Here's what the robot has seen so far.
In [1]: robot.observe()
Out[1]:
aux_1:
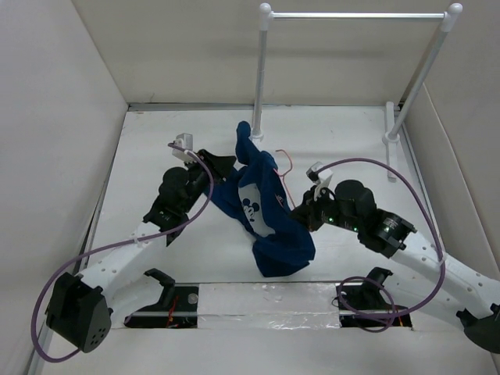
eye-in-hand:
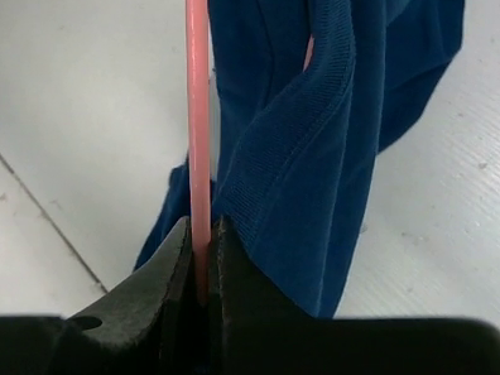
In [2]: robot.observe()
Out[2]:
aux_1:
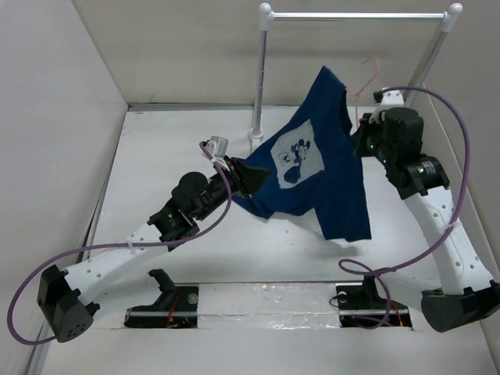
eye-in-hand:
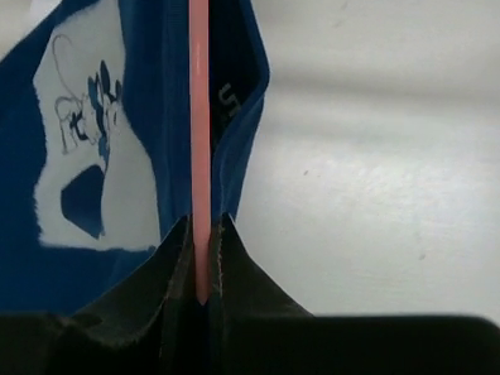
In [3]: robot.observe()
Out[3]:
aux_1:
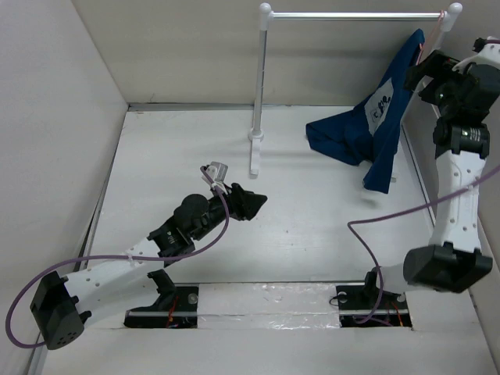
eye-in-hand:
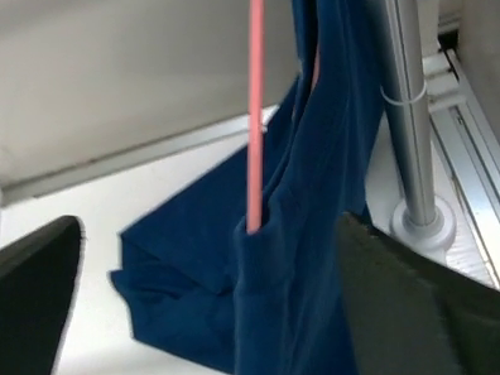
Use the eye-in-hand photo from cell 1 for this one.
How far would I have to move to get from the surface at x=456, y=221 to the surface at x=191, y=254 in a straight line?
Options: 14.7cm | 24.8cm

24.8cm

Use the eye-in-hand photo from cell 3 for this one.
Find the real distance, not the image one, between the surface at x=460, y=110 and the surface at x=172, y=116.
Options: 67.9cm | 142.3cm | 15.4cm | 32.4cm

32.4cm

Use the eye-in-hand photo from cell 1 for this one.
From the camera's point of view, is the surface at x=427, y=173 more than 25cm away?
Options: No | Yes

Yes

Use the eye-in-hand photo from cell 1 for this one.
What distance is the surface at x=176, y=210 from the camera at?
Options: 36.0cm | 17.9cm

36.0cm

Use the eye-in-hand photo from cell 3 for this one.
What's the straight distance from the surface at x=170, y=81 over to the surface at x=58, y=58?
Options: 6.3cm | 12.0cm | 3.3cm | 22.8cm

12.0cm

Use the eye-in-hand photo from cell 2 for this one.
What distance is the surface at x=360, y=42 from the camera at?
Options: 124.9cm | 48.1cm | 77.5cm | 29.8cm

48.1cm

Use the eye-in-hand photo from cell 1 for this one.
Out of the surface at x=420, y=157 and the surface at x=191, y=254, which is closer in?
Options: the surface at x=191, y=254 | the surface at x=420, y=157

the surface at x=191, y=254

